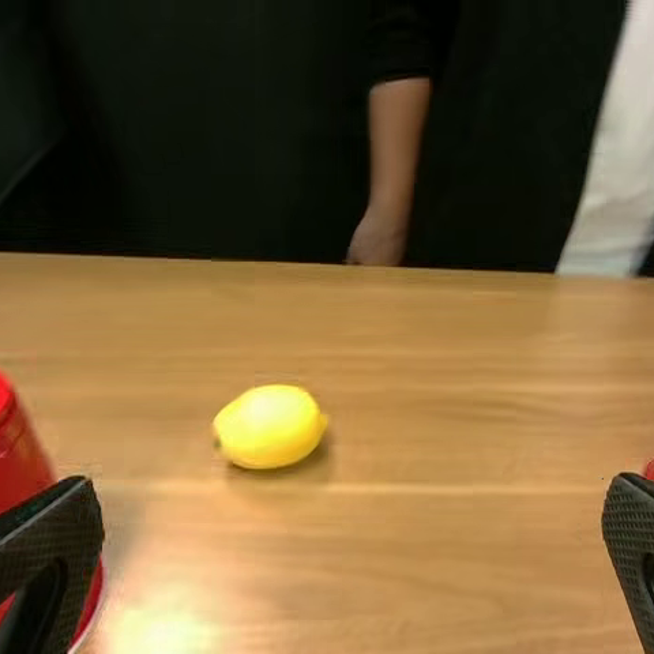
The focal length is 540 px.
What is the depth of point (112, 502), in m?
0.30
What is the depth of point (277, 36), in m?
0.59
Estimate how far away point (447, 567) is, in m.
0.27
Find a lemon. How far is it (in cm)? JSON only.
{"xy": [270, 428], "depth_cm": 30.8}
